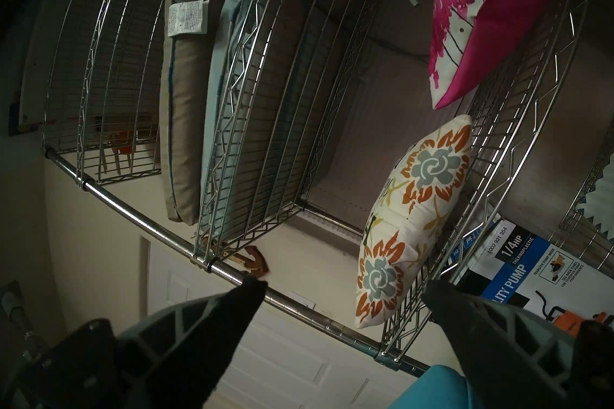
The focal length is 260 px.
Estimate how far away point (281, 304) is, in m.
0.430
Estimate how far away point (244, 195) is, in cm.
51.2
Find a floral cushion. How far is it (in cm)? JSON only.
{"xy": [413, 223], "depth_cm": 35.7}
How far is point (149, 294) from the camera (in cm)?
133.6
